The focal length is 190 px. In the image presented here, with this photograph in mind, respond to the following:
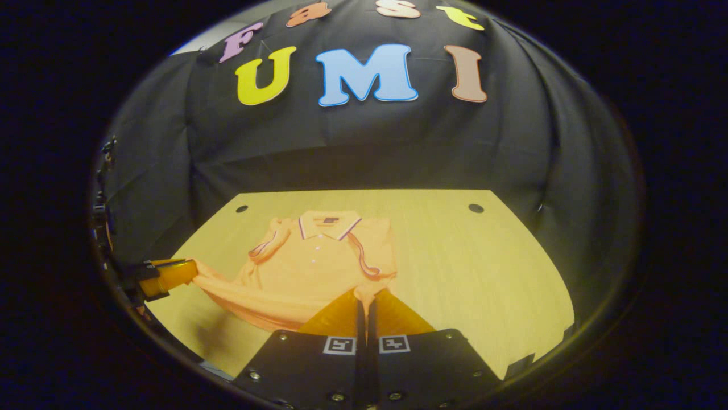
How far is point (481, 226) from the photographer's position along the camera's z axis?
0.44 m

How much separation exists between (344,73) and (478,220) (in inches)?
27.87

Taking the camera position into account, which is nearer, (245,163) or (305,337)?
(305,337)

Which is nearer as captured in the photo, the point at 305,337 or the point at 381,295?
the point at 305,337

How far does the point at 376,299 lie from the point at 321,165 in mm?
630

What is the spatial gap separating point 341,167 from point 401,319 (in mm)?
634

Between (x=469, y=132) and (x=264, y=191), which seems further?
(x=264, y=191)

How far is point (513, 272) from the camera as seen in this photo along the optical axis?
0.29 meters

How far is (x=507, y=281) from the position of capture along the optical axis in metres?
0.27

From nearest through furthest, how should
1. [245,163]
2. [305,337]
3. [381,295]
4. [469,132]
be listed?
[305,337] < [381,295] < [469,132] < [245,163]

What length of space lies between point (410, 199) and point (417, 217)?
11.1cm

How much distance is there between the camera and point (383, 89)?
0.49 meters

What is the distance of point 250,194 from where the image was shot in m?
0.73

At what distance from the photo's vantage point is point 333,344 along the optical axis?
0.06 meters

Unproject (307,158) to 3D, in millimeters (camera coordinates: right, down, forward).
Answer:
(-217, -222, 651)

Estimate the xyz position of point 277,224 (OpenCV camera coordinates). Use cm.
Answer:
(-25.3, 4.9, 48.4)

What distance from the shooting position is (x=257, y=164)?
0.67 m

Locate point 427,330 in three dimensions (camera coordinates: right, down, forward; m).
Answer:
(0.035, 0.077, 0.076)

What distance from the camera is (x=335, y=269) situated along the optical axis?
0.36 m

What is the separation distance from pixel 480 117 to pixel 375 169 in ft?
1.56

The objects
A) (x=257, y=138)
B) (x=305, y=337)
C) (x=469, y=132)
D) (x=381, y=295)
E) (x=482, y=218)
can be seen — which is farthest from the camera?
(x=257, y=138)

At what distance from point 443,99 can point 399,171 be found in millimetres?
352

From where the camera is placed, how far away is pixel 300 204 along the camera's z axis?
2.051 feet
